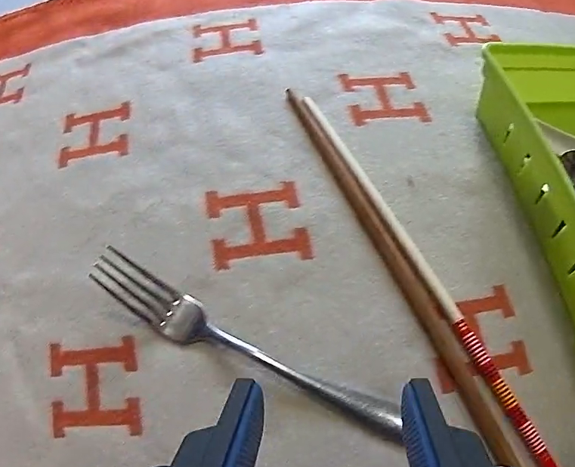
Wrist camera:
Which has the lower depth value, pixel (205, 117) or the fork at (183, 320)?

the fork at (183, 320)

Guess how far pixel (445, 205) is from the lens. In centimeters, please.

around 22.6 cm

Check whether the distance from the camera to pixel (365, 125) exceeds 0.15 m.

yes

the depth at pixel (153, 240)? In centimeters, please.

around 22.1 cm

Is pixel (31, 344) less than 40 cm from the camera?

yes

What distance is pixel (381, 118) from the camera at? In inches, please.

around 10.1 in

